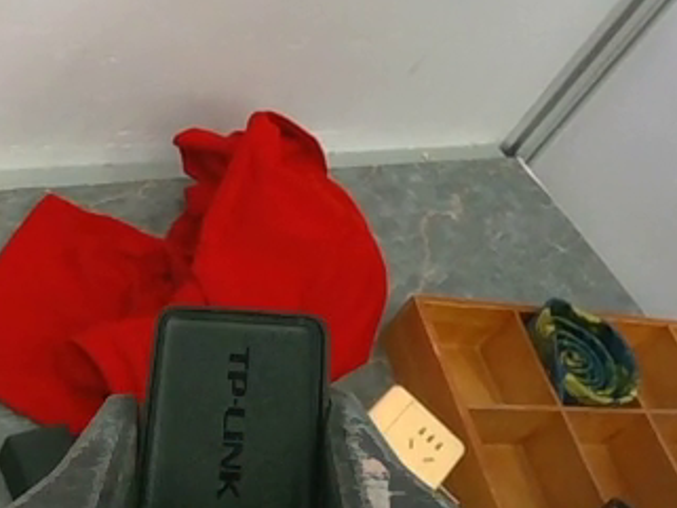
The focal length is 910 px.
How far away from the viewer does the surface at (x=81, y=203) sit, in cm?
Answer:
59.8
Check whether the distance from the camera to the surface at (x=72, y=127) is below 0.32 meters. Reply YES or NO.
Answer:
NO.
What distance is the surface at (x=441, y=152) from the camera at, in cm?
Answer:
87.1
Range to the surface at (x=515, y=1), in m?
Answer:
0.774
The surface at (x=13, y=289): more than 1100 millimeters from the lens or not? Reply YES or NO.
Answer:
NO.
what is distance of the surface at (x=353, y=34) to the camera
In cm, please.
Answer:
69.3
